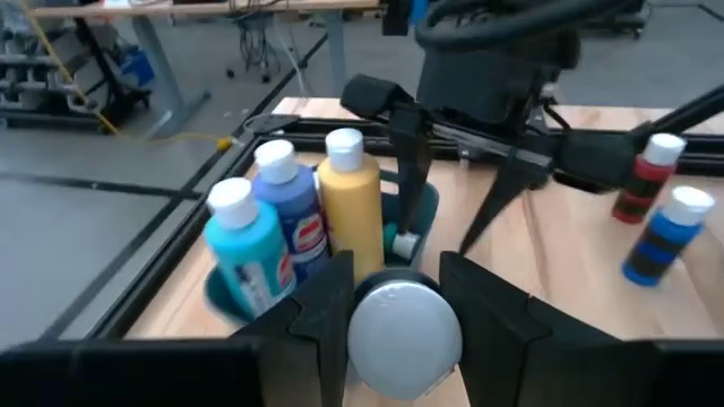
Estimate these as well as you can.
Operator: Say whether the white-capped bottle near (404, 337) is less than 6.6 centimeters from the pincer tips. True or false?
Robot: True.
